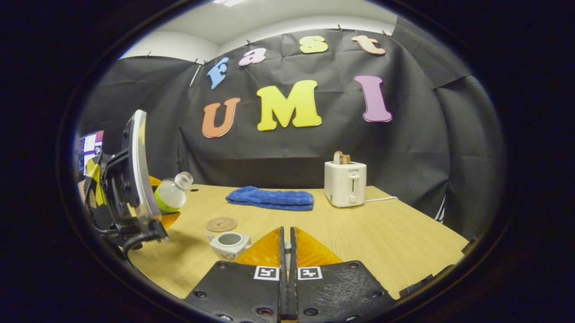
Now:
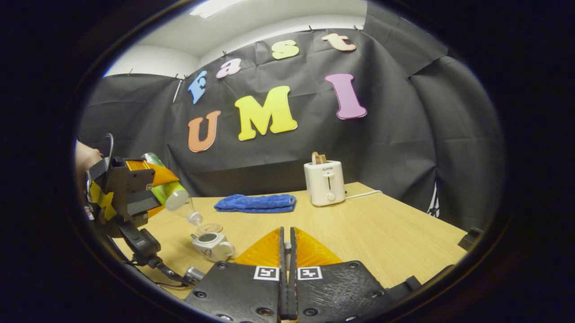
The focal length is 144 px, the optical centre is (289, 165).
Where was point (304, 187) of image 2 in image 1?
[322, 186]
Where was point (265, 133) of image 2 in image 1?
[286, 126]
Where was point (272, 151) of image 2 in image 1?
[291, 145]
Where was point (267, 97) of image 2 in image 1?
[292, 89]
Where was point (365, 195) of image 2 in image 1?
[383, 200]
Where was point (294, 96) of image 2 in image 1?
[320, 91]
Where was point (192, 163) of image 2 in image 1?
[204, 148]
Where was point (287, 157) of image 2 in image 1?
[307, 153]
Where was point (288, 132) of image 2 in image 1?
[311, 127]
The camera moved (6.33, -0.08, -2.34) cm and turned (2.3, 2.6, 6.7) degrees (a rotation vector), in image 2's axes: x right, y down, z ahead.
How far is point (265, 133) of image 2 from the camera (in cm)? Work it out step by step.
Same point in image 1: (286, 126)
Lens distortion: too large to triangulate
Depth ≈ 80.0 cm
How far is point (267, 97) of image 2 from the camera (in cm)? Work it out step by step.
Same point in image 1: (292, 89)
Lens distortion: too large to triangulate
Depth ≈ 80.0 cm
